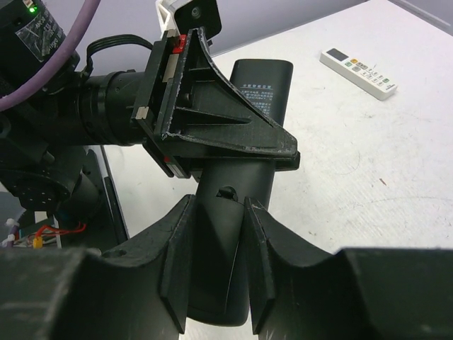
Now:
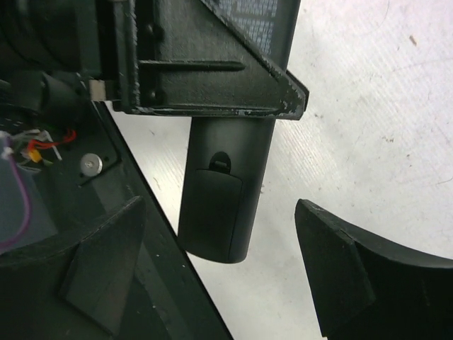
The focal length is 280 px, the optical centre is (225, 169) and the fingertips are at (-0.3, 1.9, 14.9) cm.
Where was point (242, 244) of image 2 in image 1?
[242, 295]
